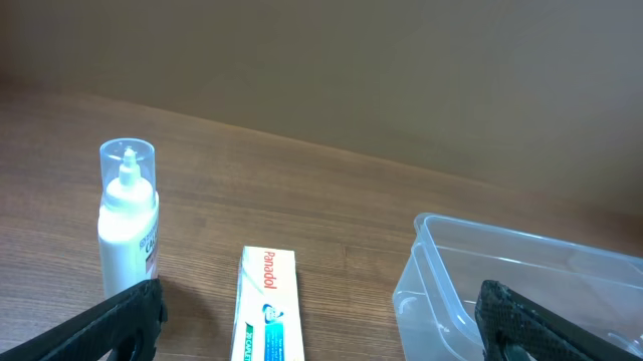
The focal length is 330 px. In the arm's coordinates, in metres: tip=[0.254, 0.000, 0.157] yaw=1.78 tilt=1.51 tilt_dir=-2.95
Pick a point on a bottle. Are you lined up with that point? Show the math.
Bottle: pixel (128, 215)
Where the gripper would land if lowered vertically: below the picture
Gap right in the picture ≈ -0.104 m
Gap up in the picture ≈ 0.097 m
Picture right, in the arm's axes = (cos(yaw), sin(yaw)) = (cos(1.78), sin(1.78)) = (-0.208, 0.978)
Picture up, in the arm's axes = (-sin(yaw), cos(yaw)) = (-0.978, -0.208)
Move = gap right × picture right + gap up × picture up = -0.104 × (-0.208, 0.978) + 0.097 × (-0.978, -0.208) = (-0.073, -0.122) m
Target = tip + move = (0.254, 0.000) + (-0.073, -0.122) = (0.181, -0.122) m
Distance to move = √((-0.073)² + (-0.122)²) = 0.142 m
Lined up (within 0.02 m)? 0.142 ≥ 0.02, so no
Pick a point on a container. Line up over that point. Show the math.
Container: pixel (581, 280)
Where the gripper would land if lowered vertically: below the picture
Gap right in the picture ≈ 0.306 m
Gap up in the picture ≈ 0.173 m
Picture right, in the arm's axes = (cos(yaw), sin(yaw)) = (cos(1.78), sin(1.78)) = (-0.208, 0.978)
Picture up, in the arm's axes = (-sin(yaw), cos(yaw)) = (-0.978, -0.208)
Move = gap right × picture right + gap up × picture up = 0.306 × (-0.208, 0.978) + 0.173 × (-0.978, -0.208) = (-0.233, 0.263) m
Target = tip + move = (0.254, 0.000) + (-0.233, 0.263) = (0.021, 0.263) m
Distance to move = √((-0.233)² + 0.263²) = 0.351 m
Lined up to begin with (within 0.02 m)? 0.351 ≥ 0.02, so no
